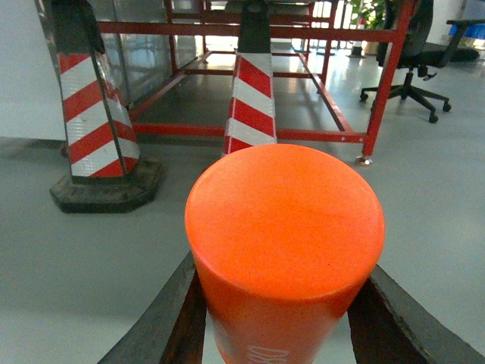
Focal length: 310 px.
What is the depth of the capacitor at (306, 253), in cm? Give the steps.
True size ≈ 3.9 cm
Edge pixels: (192, 253), (380, 253)
Apparent size = 380 - 192 = 188 px
Distance from the camera = focal length · true size / apparent size = 310 · 3.9 / 188 = 6.4 cm
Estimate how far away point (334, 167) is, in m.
0.076
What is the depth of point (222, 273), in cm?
6.1
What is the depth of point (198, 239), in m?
0.064
